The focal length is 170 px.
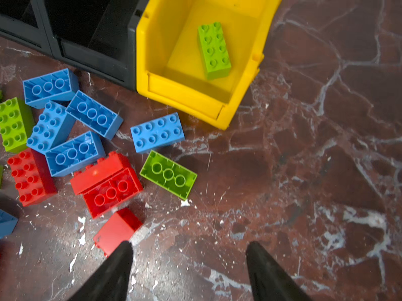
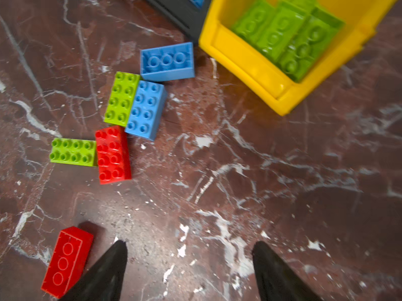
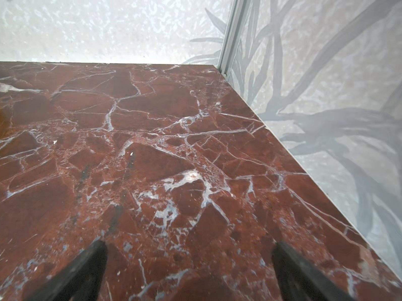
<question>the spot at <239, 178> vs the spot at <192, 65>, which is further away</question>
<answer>The spot at <192, 65></answer>
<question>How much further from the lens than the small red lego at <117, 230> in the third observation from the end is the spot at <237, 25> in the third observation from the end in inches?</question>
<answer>~2.7 in</answer>
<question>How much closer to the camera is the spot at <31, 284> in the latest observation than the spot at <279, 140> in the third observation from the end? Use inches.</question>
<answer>4.5 in</answer>
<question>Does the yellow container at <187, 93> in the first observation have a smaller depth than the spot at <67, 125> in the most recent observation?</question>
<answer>Yes</answer>
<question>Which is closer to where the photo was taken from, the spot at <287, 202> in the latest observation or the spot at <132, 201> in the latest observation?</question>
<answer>The spot at <132, 201> in the latest observation</answer>
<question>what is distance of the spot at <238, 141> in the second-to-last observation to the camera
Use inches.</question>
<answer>~8.2 in</answer>
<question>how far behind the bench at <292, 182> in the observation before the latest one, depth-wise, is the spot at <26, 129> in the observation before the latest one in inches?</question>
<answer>~1.3 in</answer>
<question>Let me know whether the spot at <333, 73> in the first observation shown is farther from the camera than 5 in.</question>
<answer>Yes</answer>
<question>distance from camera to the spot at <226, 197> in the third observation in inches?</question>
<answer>~8.5 in</answer>
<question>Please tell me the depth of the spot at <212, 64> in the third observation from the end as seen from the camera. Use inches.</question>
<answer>~8.9 in</answer>
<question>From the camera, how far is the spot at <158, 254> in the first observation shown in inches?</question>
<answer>~8.4 in</answer>
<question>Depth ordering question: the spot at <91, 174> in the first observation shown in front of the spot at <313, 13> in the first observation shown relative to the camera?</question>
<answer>Yes</answer>
